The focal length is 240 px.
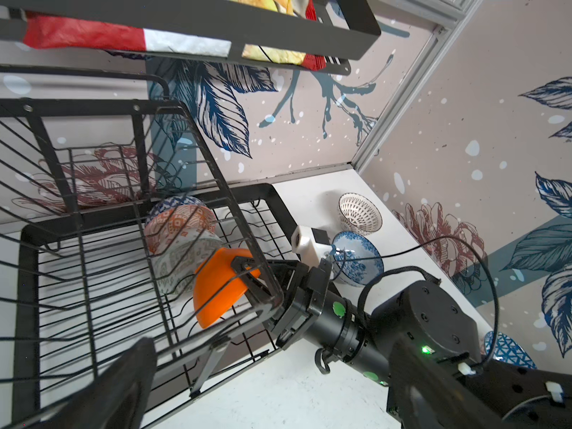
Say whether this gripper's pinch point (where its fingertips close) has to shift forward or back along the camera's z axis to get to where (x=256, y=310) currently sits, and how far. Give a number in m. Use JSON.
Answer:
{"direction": "forward", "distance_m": 0.082}

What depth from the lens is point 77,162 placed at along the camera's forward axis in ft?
1.261

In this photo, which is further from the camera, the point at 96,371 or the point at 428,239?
the point at 428,239

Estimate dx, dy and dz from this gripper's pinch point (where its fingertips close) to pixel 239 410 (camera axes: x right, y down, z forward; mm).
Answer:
(-59, 205, 242)

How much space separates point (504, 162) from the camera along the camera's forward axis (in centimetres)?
57.1

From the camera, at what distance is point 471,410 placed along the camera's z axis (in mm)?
64

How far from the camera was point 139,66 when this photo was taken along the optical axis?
344 millimetres

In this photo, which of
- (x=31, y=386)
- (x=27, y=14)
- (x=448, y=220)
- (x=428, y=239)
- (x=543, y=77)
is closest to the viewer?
(x=27, y=14)

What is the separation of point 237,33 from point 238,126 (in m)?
0.298

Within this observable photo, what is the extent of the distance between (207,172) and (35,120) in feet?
1.091

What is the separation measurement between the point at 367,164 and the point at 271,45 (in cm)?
67.8

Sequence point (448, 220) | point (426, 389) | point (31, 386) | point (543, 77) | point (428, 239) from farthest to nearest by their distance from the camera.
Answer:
point (428, 239) > point (448, 220) > point (543, 77) > point (31, 386) > point (426, 389)

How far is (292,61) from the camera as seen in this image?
0.287 metres

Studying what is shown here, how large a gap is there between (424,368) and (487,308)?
782 mm

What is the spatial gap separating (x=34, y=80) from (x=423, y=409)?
0.484 m

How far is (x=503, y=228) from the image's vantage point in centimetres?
60.1

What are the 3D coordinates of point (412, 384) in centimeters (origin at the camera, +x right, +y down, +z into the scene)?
(4.2, 5.3, 8.4)

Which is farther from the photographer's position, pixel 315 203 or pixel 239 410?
pixel 315 203

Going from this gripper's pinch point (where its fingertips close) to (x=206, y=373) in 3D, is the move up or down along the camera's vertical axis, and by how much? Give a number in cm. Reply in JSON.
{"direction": "down", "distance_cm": 7.9}

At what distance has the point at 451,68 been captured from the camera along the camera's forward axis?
0.611 meters

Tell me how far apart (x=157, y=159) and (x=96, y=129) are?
0.360ft

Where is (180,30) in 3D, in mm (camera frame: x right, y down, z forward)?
(-93, -150, 202)

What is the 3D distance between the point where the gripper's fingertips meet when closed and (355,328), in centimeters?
18.9

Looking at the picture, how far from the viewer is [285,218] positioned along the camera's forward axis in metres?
0.516

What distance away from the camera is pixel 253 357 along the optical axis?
1.212ft

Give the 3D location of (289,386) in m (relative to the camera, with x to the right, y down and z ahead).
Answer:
(0.003, 0.245, 0.377)

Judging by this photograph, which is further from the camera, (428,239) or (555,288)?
(428,239)
